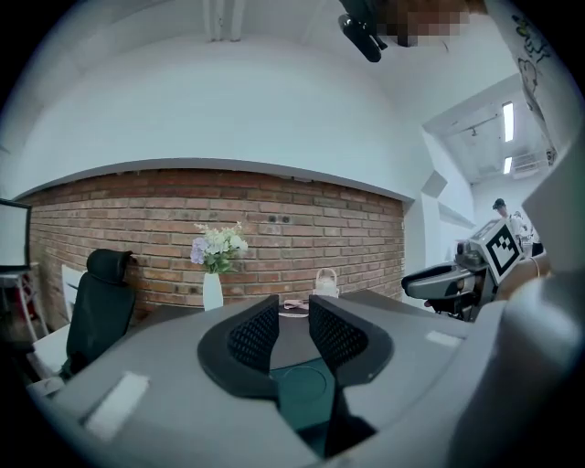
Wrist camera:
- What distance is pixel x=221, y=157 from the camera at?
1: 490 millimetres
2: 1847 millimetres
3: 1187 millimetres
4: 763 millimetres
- 1
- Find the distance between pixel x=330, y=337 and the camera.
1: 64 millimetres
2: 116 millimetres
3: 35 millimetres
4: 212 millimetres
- 1
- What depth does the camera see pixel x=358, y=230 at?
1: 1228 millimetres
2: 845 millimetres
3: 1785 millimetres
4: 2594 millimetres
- 2
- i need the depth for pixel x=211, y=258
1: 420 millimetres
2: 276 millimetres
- 1
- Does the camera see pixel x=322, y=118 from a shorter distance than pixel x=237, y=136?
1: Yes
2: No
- 2
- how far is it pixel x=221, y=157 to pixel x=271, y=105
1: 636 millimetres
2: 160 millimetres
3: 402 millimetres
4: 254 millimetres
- 3
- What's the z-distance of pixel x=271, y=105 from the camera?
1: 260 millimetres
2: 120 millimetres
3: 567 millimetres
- 3
